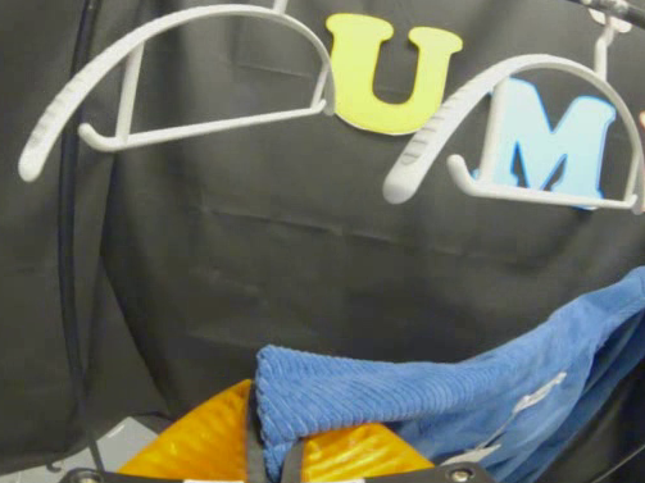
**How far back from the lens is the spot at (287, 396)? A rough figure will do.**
12cm.

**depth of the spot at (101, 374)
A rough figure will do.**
98cm.

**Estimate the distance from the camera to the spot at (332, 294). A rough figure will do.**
96cm.

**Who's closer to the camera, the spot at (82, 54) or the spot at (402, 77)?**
The spot at (82, 54).

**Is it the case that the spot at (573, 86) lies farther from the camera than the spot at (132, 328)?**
No.

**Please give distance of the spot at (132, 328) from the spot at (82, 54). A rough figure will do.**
91cm.

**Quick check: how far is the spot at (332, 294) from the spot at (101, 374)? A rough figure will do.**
69cm.

